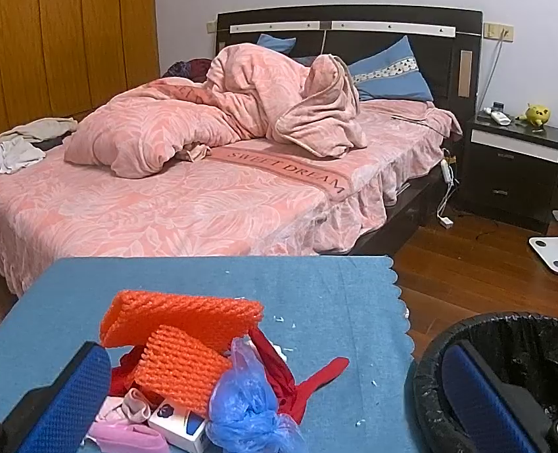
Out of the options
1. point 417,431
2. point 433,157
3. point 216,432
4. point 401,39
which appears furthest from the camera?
point 401,39

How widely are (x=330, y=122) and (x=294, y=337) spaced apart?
0.92m

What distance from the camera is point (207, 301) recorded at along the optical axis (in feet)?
1.19

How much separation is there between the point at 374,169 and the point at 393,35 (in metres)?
1.29

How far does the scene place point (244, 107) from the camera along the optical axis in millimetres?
1419

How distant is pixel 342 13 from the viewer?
2259 mm

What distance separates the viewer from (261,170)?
1.19m

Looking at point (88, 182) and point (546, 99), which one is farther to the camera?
point (546, 99)

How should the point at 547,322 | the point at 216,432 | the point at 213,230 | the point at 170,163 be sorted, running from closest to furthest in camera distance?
the point at 216,432 → the point at 547,322 → the point at 213,230 → the point at 170,163

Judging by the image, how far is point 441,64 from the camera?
1989mm

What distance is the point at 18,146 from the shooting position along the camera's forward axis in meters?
1.44

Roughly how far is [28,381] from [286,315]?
35.3 cm

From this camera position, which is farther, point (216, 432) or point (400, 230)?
point (400, 230)

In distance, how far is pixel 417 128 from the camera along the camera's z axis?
1.68 meters

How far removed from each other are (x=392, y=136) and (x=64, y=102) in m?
2.67

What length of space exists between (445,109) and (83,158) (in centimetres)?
183.6

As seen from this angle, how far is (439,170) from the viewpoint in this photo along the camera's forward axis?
1726 mm

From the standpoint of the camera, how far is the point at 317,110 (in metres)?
1.25

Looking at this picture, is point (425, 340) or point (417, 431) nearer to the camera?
point (417, 431)

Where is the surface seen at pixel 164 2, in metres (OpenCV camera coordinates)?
(-1.044, -2.066, 3.205)

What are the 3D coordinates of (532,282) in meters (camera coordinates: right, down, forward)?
(1.009, 0.217, 1.372)

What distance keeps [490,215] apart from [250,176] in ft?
4.40

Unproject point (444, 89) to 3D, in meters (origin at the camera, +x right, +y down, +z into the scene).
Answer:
(0.918, -0.765, 2.029)
